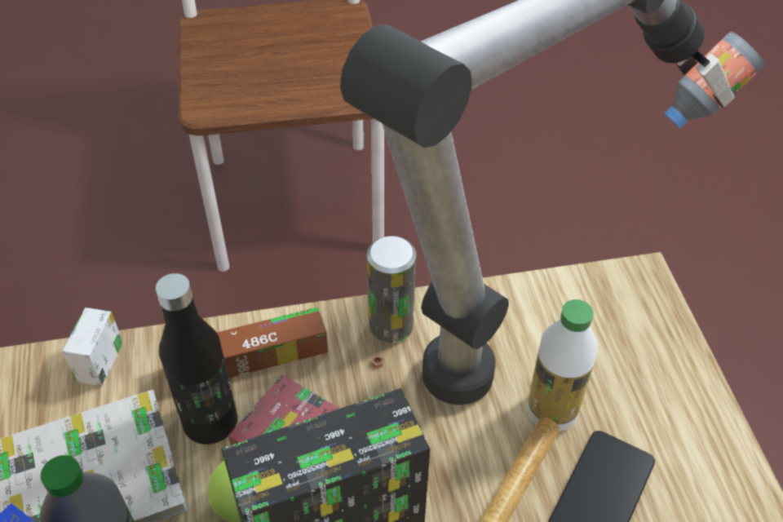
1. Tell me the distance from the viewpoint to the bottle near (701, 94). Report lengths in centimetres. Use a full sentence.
In camera coordinates, the bottle near (701, 94) has a depth of 119.7 cm.
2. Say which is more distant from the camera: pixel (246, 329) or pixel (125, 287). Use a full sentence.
In terms of distance to the camera, between pixel (246, 329) and pixel (125, 287) the larger belongs to pixel (125, 287).
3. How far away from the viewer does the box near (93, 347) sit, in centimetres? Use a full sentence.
Relative to the camera, the box near (93, 347) sits at a depth of 98.4 cm.
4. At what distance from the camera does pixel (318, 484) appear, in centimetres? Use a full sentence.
The camera depth at pixel (318, 484) is 71.5 cm.
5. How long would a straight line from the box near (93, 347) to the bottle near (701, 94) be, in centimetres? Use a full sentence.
A straight line from the box near (93, 347) to the bottle near (701, 94) would be 82.2 cm long.
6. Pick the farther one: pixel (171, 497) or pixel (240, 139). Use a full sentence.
Of pixel (171, 497) and pixel (240, 139), the more distant from the viewpoint is pixel (240, 139).
